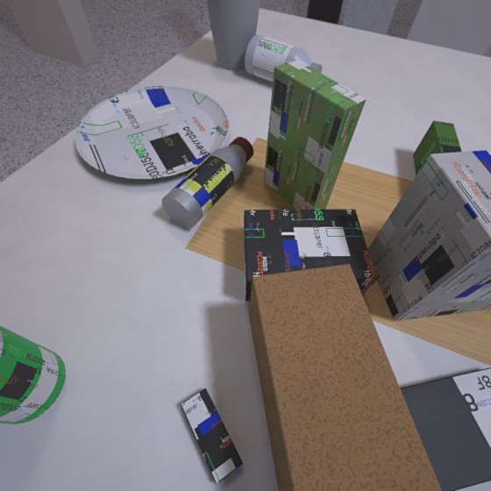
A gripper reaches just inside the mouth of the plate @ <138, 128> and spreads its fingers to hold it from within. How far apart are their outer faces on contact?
20 centimetres
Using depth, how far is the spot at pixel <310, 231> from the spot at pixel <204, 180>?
12 centimetres
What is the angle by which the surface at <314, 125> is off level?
90°
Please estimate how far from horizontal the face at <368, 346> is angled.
0°
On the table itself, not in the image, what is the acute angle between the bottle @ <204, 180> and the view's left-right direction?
57°
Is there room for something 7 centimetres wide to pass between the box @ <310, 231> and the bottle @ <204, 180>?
no
